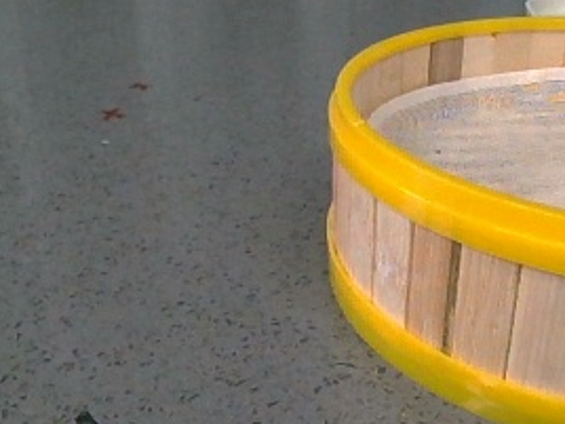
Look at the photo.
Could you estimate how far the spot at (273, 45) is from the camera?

around 59.0cm

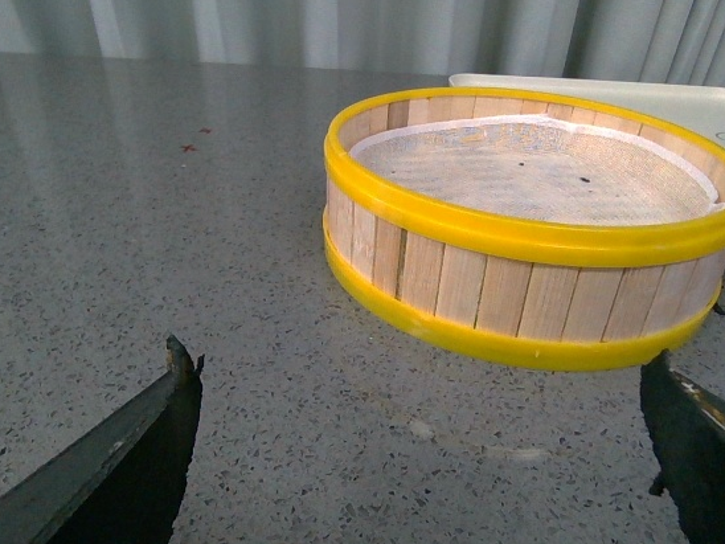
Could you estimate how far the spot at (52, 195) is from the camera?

around 35.1cm

